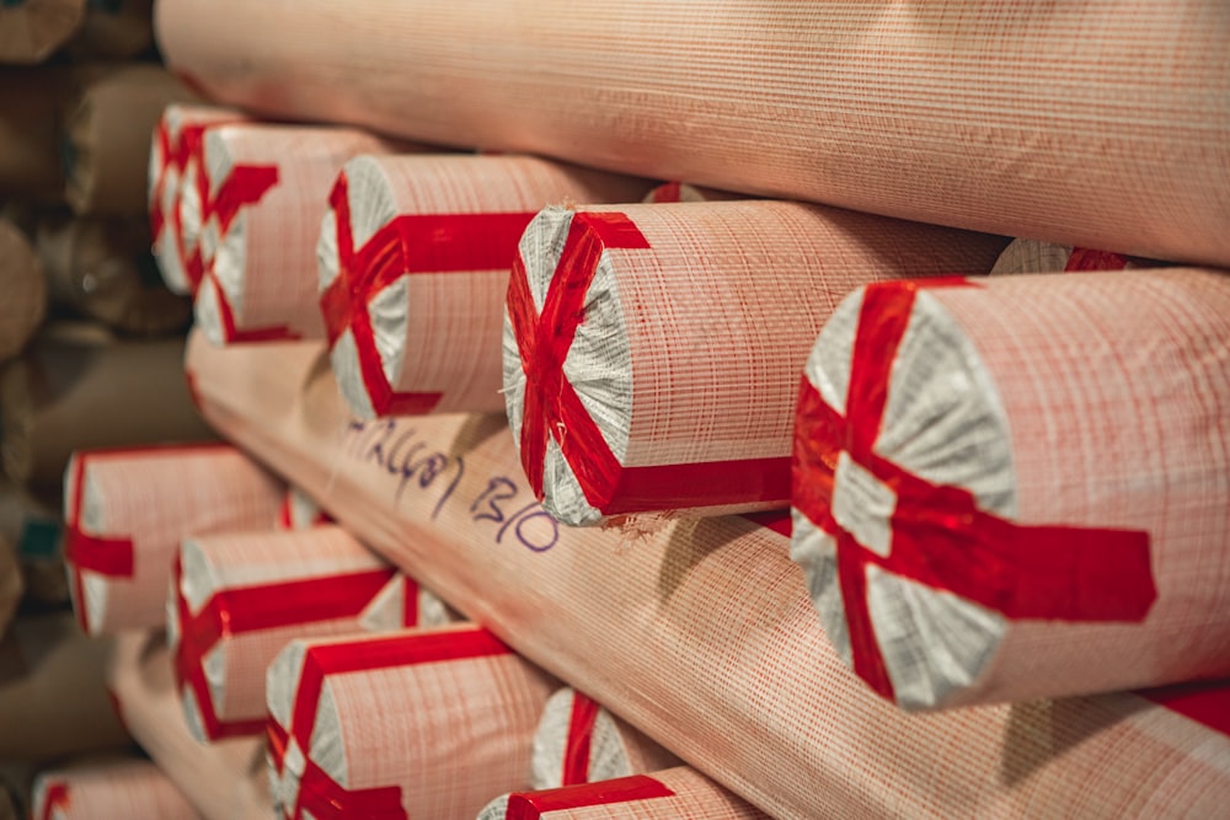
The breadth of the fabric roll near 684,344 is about 0.23 meters.
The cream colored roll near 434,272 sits 1.85 meters from the camera.
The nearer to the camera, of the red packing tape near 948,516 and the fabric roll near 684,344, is the red packing tape.
